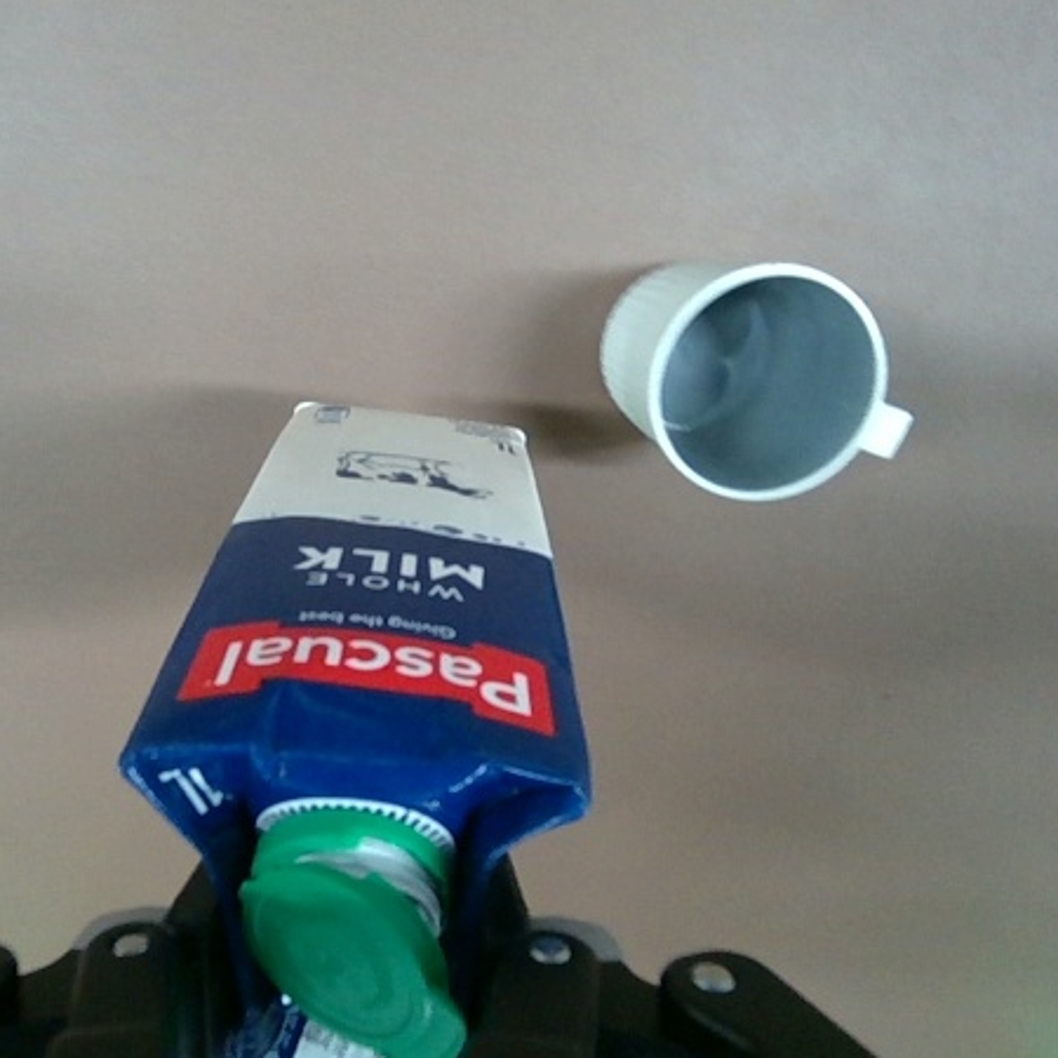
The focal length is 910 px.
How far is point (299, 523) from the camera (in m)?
0.18
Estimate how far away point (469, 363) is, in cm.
40.6
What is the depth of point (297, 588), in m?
0.16
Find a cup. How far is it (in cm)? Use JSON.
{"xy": [748, 370], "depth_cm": 40.6}
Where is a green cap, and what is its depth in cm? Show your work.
Position in the image: (342, 939)
Edges: (336, 810), (361, 1042)
Apparent size = sqrt((361 - 336)**2 + (1042 - 810)**2) = 233 px
Real size ~ 3.0 cm
Distance from the camera = focal length * real size / apparent size = 910 * 3.0 / 233 = 11.7 cm
